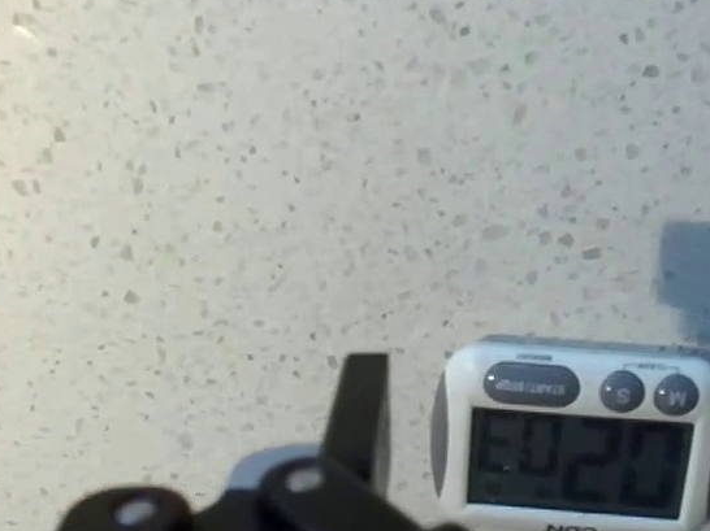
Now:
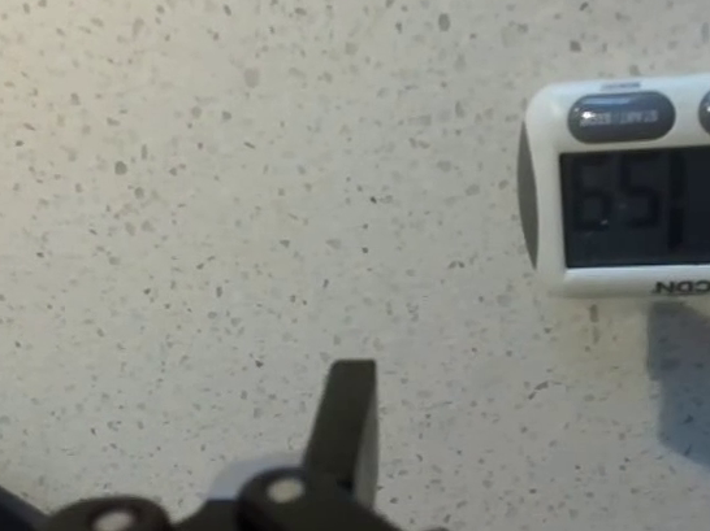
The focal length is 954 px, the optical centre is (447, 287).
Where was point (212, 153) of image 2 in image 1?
hidden
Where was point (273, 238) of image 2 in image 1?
out of view
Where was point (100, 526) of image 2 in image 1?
on the gripper
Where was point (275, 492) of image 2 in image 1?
on the gripper
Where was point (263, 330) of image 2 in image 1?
out of view
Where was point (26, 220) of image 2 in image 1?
out of view
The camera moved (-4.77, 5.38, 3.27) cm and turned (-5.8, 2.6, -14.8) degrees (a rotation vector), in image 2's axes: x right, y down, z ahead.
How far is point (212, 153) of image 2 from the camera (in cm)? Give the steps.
Same point in image 1: hidden, so can't triangulate
Depth by eye: about 28.3 cm
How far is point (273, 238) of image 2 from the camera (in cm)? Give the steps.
Same point in image 1: out of view, so can't triangulate
Depth by eye: about 29.3 cm
